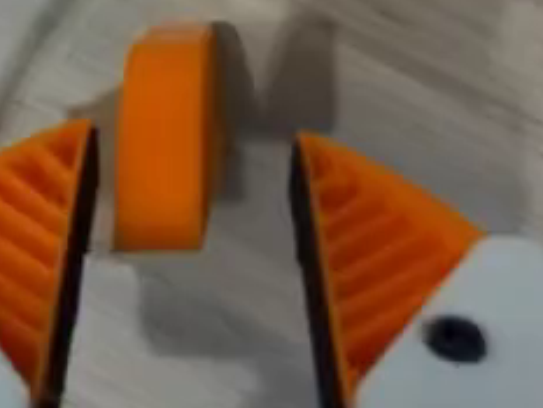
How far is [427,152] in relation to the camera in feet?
0.871

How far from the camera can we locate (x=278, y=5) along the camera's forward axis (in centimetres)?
25.1

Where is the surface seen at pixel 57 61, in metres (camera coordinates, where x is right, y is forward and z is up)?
(-0.066, 0.255, 0.044)

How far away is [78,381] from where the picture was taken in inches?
11.41

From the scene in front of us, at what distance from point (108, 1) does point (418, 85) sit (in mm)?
96

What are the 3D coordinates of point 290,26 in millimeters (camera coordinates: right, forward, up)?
(5, 253, 53)

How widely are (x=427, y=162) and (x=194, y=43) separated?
91 millimetres

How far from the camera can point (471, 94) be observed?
26.0cm

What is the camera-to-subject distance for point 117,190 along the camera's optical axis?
0.185 meters

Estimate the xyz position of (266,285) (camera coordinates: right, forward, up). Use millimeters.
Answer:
(-2, 279, -26)

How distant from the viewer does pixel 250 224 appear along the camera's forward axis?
0.894ft

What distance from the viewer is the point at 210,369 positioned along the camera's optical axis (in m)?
0.289

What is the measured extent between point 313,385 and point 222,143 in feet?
0.287

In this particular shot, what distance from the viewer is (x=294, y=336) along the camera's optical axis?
285 millimetres

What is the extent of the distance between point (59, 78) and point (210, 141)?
2.78 inches

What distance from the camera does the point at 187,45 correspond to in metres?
0.210
